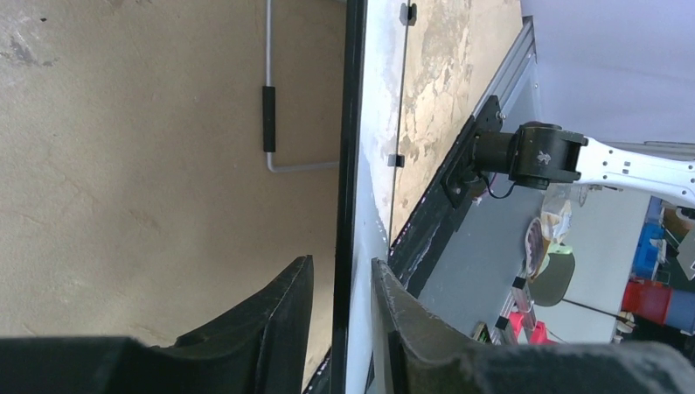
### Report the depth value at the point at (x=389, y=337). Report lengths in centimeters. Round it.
It's 8 centimeters away.

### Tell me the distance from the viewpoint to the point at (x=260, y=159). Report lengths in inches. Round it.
Its depth is about 12 inches.

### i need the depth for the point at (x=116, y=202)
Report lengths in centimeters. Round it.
The camera is 24 centimeters from the point at (x=116, y=202).

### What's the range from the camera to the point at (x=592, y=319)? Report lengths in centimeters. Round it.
Approximately 232 centimeters.

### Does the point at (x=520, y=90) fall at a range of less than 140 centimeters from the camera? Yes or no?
yes

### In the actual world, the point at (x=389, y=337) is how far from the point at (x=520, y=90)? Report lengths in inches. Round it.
Roughly 29 inches.

